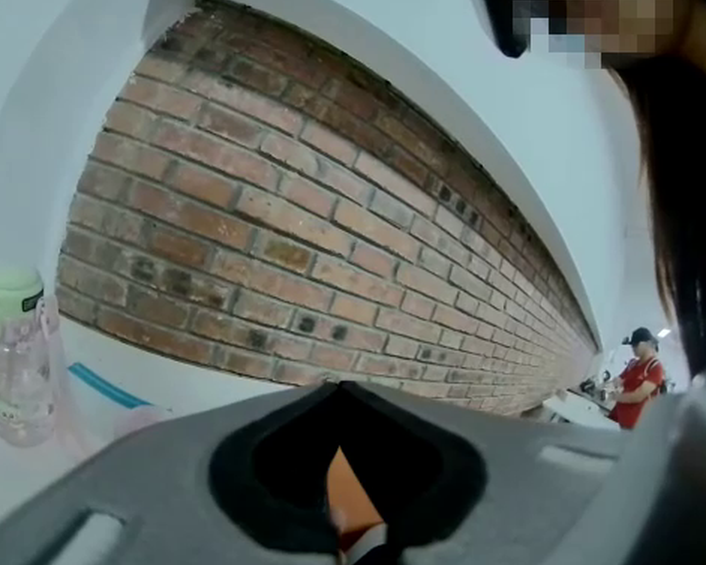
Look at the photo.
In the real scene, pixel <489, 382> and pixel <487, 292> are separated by 45.4 centimeters, point to point.
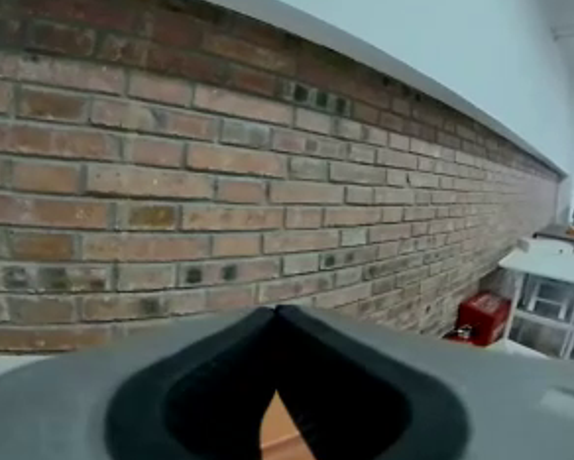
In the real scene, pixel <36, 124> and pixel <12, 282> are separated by 26.9 centimeters, point to point.
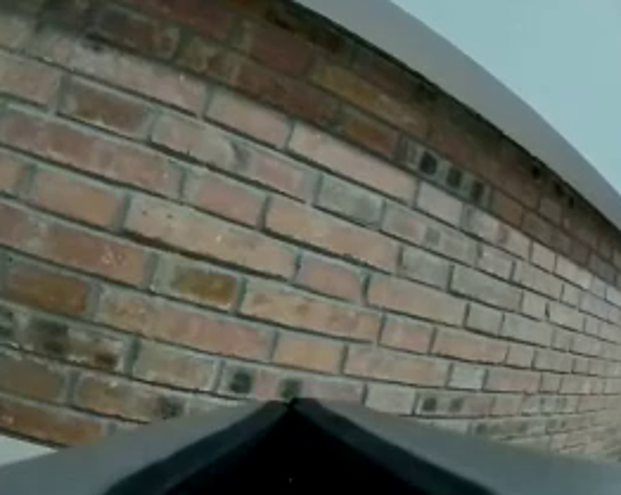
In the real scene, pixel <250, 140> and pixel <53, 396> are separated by 43.0 centimeters, point to point.
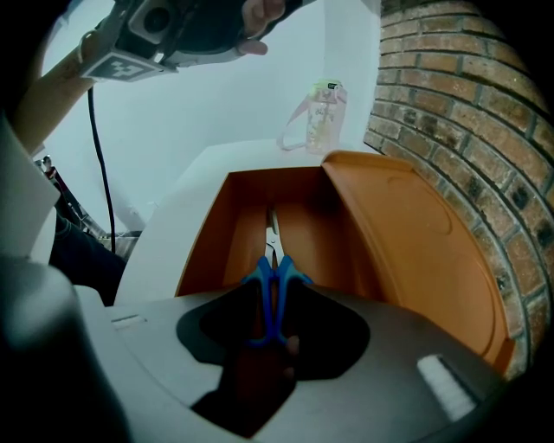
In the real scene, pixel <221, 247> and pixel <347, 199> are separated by 12.6 centimeters, point to point.
